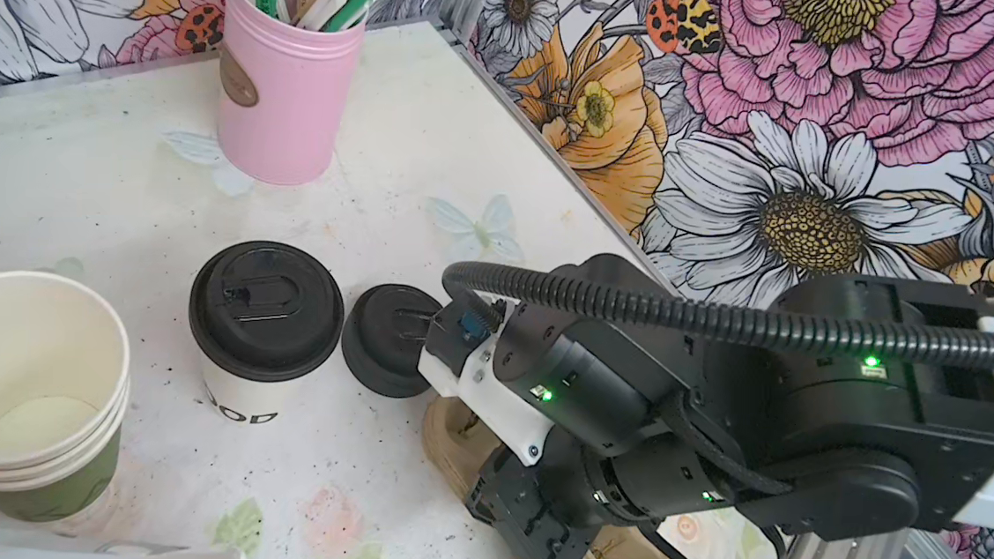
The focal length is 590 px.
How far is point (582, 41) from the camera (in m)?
0.74
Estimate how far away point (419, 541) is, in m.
0.44
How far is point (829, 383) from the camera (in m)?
0.20
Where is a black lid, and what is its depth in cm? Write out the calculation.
Position in the image: (267, 298)
Edges: (266, 241), (266, 381)
Size in pixels = 381 - 241 = 140 px
Actual size ≈ 8.1 cm
Depth = focal length × actual size / size in pixels = 590 × 8.1 / 140 = 34.1 cm
